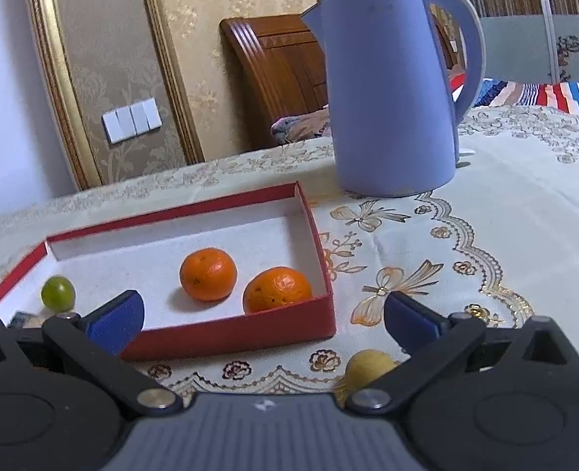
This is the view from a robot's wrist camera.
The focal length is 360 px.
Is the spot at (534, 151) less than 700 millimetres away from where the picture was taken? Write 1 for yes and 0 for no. 1
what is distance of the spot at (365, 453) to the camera 48 millimetres
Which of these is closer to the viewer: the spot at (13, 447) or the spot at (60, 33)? The spot at (13, 447)
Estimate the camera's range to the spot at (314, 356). 212 millimetres
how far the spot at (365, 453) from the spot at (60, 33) 1140 millimetres
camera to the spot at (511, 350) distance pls 69 millimetres
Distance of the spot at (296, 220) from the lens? 371 millimetres
